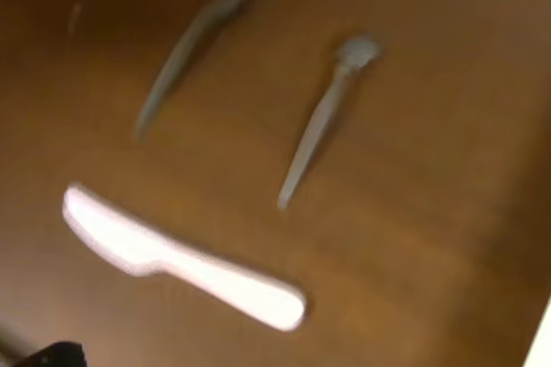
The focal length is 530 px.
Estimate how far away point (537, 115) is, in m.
0.372
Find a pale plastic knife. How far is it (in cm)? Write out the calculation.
Location: (141, 251)
Opposite edges: (63, 210), (298, 322)
Apparent span = sqrt((298 - 63)**2 + (322 - 210)**2) = 260 px
Real span ~ 17.1 cm
Distance from the camera = focal length * real span / apparent span = 530 * 17.1 / 260 = 34.9 cm
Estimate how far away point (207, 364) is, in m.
0.318
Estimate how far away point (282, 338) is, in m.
0.323
